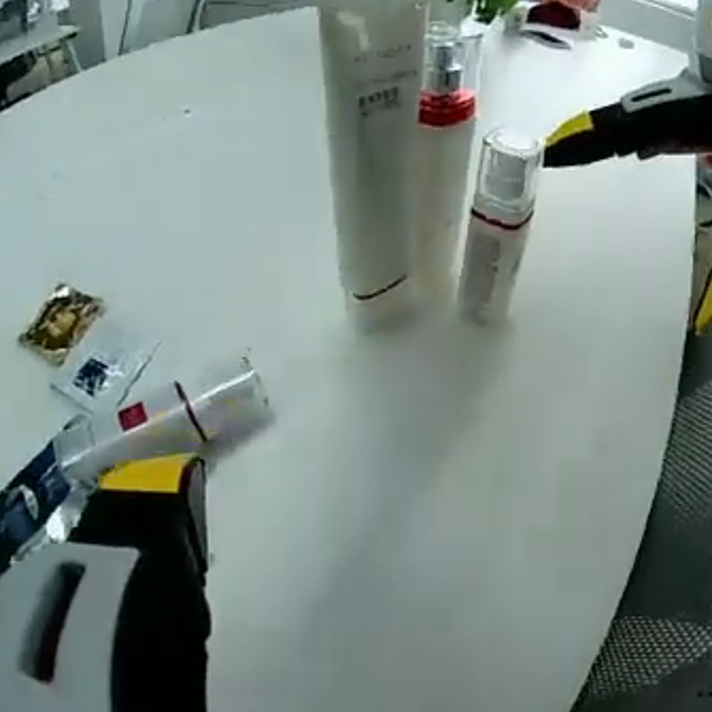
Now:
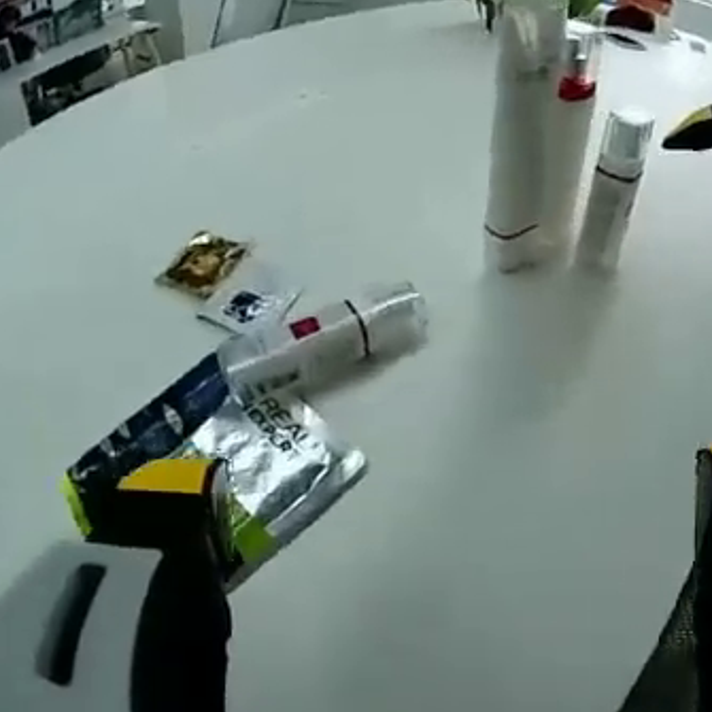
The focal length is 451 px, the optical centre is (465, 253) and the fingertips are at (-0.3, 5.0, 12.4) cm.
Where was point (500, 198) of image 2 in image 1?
[354, 252]
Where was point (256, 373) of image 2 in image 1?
[85, 467]
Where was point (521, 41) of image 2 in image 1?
[350, 56]
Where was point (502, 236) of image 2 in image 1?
[360, 297]
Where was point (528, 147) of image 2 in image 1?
[383, 191]
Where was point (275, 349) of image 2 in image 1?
[103, 441]
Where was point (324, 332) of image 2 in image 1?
[152, 423]
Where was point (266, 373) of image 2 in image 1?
[98, 467]
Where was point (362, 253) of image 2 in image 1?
[213, 312]
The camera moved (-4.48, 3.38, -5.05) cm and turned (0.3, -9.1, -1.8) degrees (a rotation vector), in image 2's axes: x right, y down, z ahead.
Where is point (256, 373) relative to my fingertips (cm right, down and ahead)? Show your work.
In image 1: (85, 467)
Lens distortion: too large to triangulate
Estimated depth ≈ 21.1 cm
Right of the camera ≈ -10.9 cm
Down from the camera ≈ 6.2 cm
Offset = (right, down, depth) - fingertips = (-10.9, 6.2, 21.1) - (-0.3, 5.0, 12.4) = (-10.6, 1.2, 8.7) cm
Would the fingertips close on that exact spot? no
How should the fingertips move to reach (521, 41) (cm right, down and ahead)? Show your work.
In image 1: (350, 56)
Lens distortion: too large to triangulate
Estimated depth ≈ 22.3 cm
Right of the camera ≈ 3.0 cm
Down from the camera ≈ -11.5 cm
Offset = (right, down, depth) - fingertips = (3.0, -11.5, 22.3) - (-0.3, 5.0, 12.4) = (3.3, -16.5, 9.9) cm
Would the fingertips close on that exact spot? no
